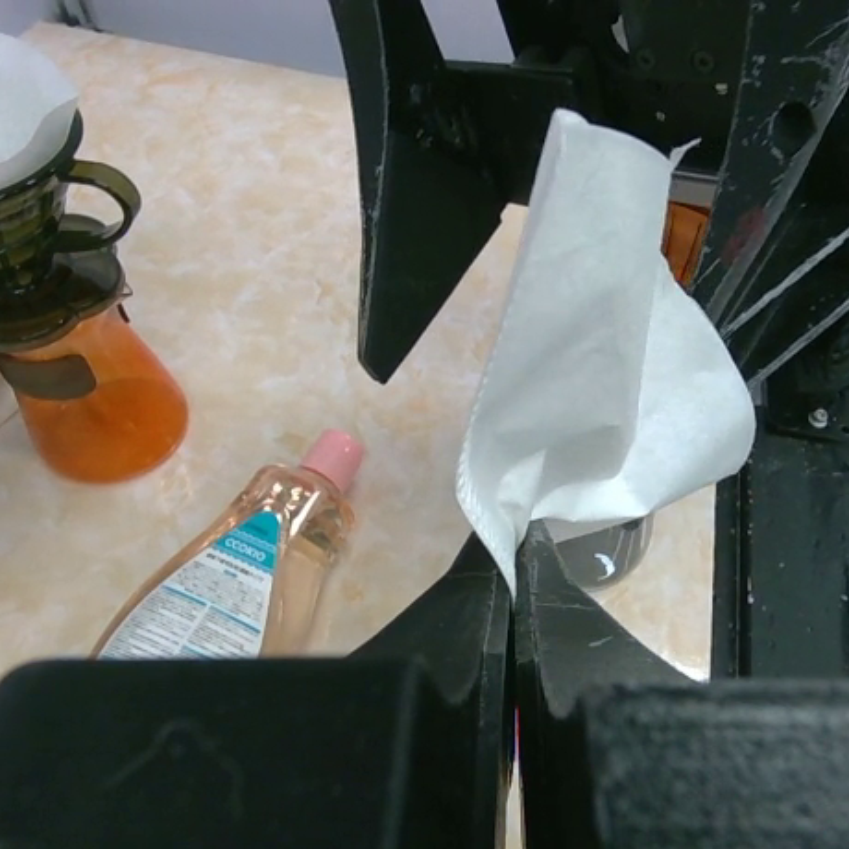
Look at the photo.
(1) Would the gripper have to move left or right to meet the orange carafe at pixel column 115, row 432? Answer in a sentence.
Solution: For the orange carafe at pixel column 115, row 432, it's left.
(2) How far should I advance the hand so its fingertips are level with the orange carafe at pixel column 115, row 432? Report lengths in inches. Tell me briefly.
Solution: 7.4 inches from the fingertips.
